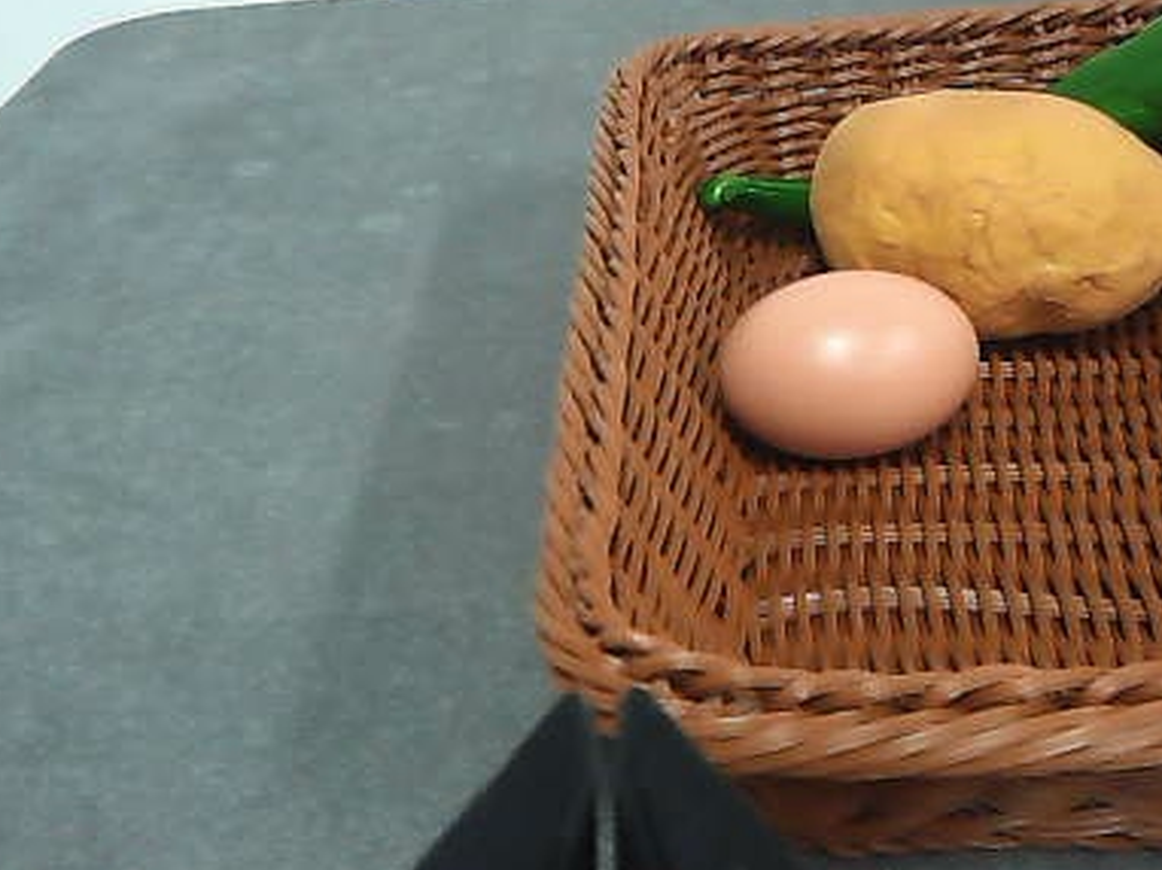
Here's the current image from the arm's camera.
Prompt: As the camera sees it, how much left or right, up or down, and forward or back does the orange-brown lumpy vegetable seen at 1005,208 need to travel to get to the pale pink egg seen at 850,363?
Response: 1.6 in left, then 1.5 in down, then 0.9 in back.

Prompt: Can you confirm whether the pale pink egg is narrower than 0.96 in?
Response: No.

